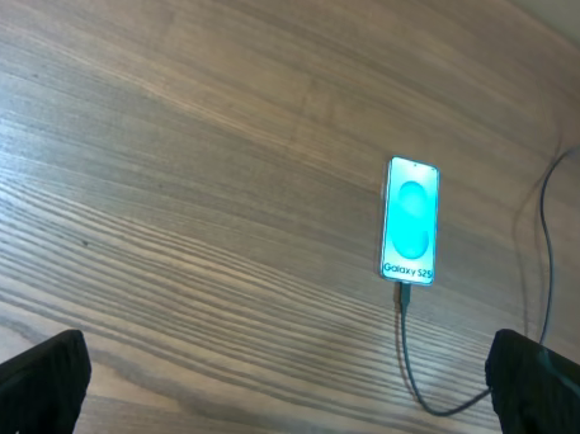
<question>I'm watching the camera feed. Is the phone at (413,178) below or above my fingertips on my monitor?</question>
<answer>Above</answer>
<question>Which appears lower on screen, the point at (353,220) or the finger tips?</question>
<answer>The finger tips</answer>
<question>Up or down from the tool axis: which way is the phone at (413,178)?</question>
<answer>down</answer>
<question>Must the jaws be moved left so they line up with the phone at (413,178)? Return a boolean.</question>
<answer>False</answer>
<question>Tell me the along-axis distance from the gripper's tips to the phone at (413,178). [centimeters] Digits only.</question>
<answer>38.8</answer>
